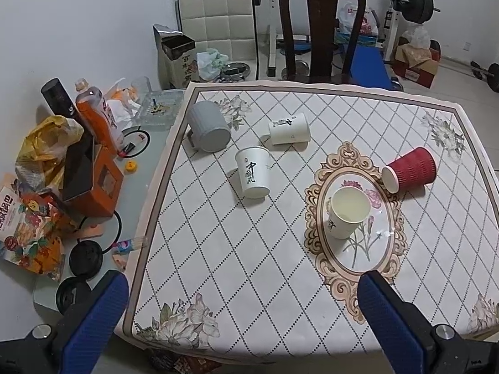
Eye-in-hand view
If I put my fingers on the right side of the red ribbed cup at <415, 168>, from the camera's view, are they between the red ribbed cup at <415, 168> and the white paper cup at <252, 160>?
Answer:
No.
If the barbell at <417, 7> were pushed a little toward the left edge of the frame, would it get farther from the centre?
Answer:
No.
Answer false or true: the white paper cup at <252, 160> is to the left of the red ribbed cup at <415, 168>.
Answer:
True.
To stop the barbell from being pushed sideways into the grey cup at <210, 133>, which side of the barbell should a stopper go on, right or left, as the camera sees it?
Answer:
Left.
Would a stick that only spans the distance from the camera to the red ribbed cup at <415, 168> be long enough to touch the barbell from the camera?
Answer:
No.
